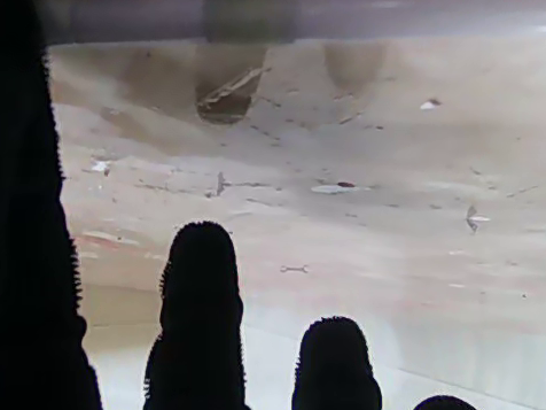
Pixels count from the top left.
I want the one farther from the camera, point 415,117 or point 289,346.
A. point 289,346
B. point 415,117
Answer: A.
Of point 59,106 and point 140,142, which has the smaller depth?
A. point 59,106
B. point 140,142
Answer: A.
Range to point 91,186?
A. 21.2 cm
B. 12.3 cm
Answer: A.
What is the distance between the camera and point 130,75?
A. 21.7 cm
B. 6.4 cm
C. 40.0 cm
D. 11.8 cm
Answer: D.
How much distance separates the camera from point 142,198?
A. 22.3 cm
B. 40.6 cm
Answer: A.
